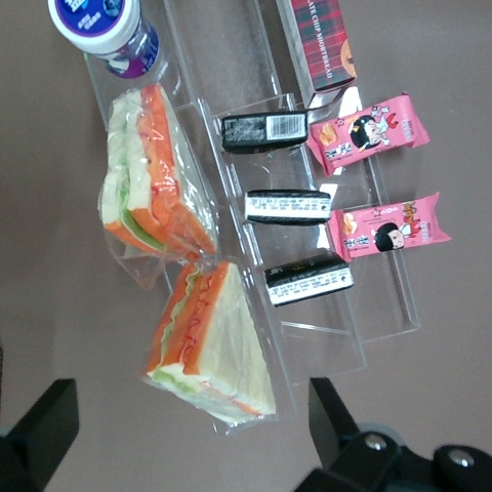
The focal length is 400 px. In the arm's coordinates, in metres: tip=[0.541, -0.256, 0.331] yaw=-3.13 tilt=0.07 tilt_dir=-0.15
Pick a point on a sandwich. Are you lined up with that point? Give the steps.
Sandwich: pixel (209, 350)
Spot straight below the gripper: (222, 298)
Gap right in the picture: about -0.005 m
Gap up in the picture: about -0.023 m
Picture right, in the arm's axes = (cos(yaw), sin(yaw)) = (cos(-3.13), sin(-3.13)) = (-1.000, -0.012)
Picture up, in the arm's axes = (-sin(yaw), cos(yaw)) = (0.012, -1.000)
Move = gap right * picture right + gap up * picture up = -0.005 * (-1.000, -0.012) + (-0.023) * (0.012, -1.000) = (0.005, 0.023) m
Target = tip + move = (0.541, -0.256) + (0.005, 0.023) = (0.546, -0.233) m
Distance to move = sqrt(0.005^2 + 0.023^2) = 0.024 m
Lined up (within 0.02 m)? 0.024 >= 0.02, so no
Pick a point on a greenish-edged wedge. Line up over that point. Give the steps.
Greenish-edged wedge: pixel (158, 179)
Spot straight below the gripper: (222, 298)
Gap right in the picture: about -0.036 m
Gap up in the picture: about 0.084 m
Picture right, in the arm's axes = (cos(yaw), sin(yaw)) = (cos(-3.13), sin(-3.13)) = (-1.000, -0.012)
Picture up, in the arm's axes = (-sin(yaw), cos(yaw)) = (0.012, -1.000)
Move = gap right * picture right + gap up * picture up = -0.036 * (-1.000, -0.012) + 0.084 * (0.012, -1.000) = (0.037, -0.084) m
Target = tip + move = (0.541, -0.256) + (0.037, -0.084) = (0.578, -0.340) m
Distance to move = sqrt(0.037^2 + (-0.084)^2) = 0.092 m
Lined up already (within 0.02 m)? 0.092 >= 0.02, so no
